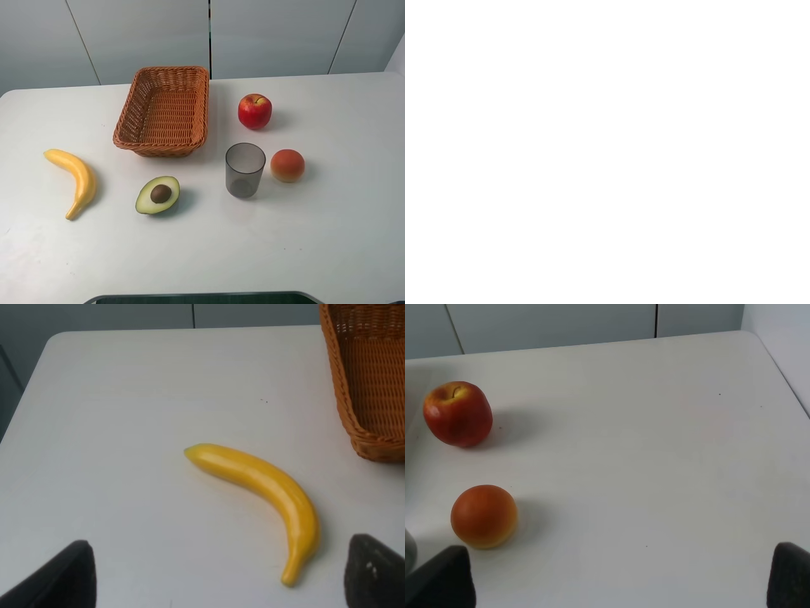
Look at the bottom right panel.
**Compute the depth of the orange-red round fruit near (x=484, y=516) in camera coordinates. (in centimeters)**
38.9 cm

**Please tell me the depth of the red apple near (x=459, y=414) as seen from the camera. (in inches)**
18.8 in

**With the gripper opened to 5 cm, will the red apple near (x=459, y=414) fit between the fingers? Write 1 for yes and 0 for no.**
0

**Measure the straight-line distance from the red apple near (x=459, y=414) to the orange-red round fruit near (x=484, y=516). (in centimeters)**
15.3 cm

